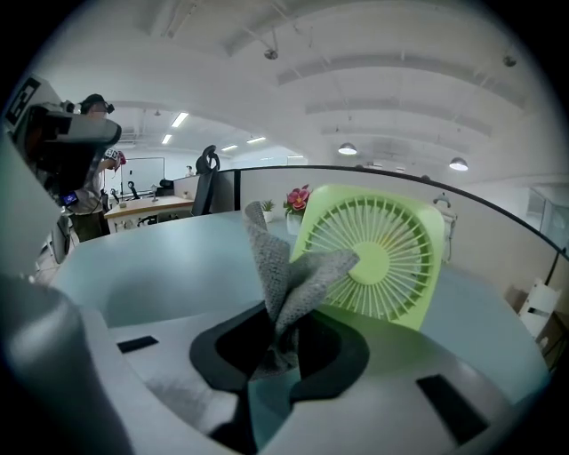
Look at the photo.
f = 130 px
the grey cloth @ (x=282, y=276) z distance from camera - 3.0 inches.
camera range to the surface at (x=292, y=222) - 14.8 inches.
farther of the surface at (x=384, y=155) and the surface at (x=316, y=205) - The surface at (x=384, y=155).
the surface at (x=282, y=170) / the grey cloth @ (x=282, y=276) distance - 23.6 inches.
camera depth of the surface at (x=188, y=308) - 5.2 inches.
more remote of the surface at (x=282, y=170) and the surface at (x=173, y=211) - The surface at (x=173, y=211).
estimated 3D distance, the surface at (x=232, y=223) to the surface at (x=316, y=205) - 17.1 inches.
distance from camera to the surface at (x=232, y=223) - 19.4 inches.
